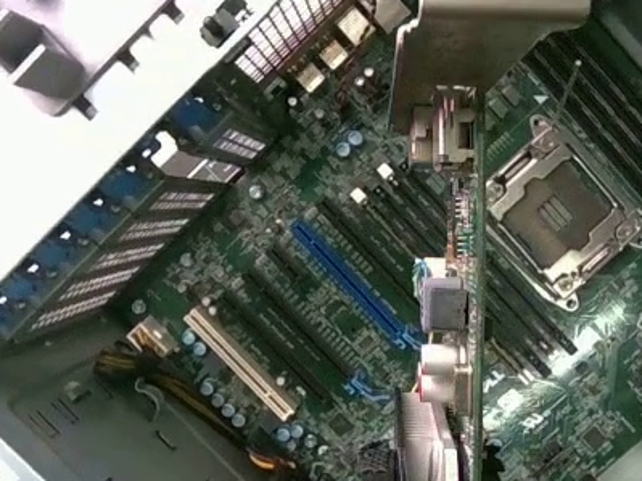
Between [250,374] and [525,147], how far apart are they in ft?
0.686

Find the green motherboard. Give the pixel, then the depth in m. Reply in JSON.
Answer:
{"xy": [633, 325], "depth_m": 0.362}

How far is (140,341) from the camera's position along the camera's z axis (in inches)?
14.46

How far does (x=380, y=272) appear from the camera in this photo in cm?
37.1

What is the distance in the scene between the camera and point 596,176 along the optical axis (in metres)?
0.358

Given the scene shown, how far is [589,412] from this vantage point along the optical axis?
1.206 ft

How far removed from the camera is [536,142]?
1.180ft

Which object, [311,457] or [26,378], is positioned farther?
[311,457]

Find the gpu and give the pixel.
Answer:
(460,375)

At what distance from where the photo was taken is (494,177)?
0.365 meters

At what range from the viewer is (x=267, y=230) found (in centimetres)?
38.5

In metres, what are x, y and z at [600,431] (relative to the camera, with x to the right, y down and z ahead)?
(0.173, 0.118, 0.368)

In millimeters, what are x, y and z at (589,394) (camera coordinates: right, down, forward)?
(164, 94, 367)

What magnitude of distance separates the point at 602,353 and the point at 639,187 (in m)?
0.101

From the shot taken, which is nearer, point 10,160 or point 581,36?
point 581,36

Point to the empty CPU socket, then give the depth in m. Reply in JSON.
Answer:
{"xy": [552, 205], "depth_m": 0.362}

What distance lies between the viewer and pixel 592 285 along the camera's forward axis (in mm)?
363

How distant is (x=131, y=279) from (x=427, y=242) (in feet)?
0.581

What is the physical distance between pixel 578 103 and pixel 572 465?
0.722 ft

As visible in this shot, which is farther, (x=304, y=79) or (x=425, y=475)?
(x=304, y=79)
